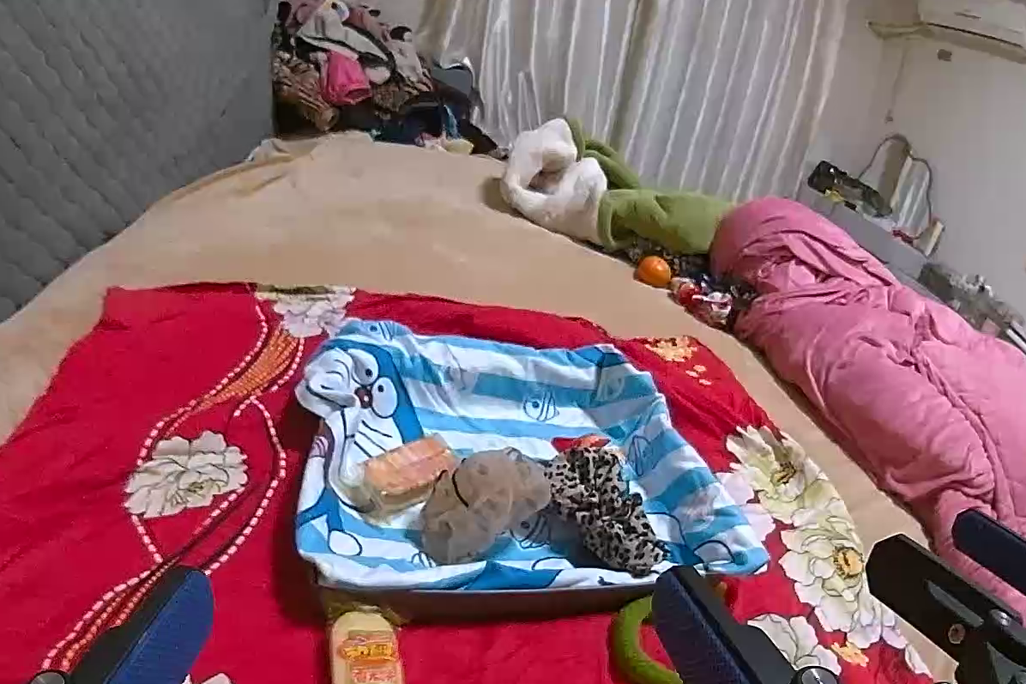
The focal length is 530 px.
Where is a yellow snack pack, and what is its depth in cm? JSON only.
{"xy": [366, 673], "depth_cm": 26.0}
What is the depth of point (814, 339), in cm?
65.2
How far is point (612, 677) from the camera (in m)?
0.30
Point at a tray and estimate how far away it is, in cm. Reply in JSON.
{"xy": [497, 601], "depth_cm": 31.8}
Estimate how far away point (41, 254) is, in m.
0.58
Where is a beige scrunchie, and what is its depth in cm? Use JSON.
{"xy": [485, 503], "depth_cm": 33.7}
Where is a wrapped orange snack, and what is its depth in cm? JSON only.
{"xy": [408, 473], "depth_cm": 38.1}
